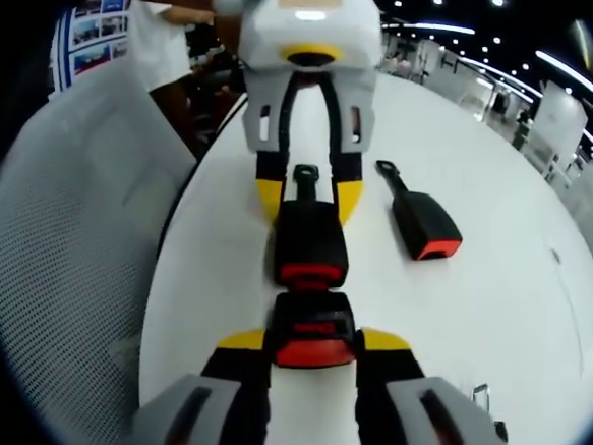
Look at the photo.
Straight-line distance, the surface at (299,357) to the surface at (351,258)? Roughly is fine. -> 9 cm.
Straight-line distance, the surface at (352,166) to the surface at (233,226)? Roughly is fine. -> 12 cm.
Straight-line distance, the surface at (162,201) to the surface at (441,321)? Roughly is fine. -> 30 cm.
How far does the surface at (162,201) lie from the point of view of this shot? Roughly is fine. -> 21 cm.
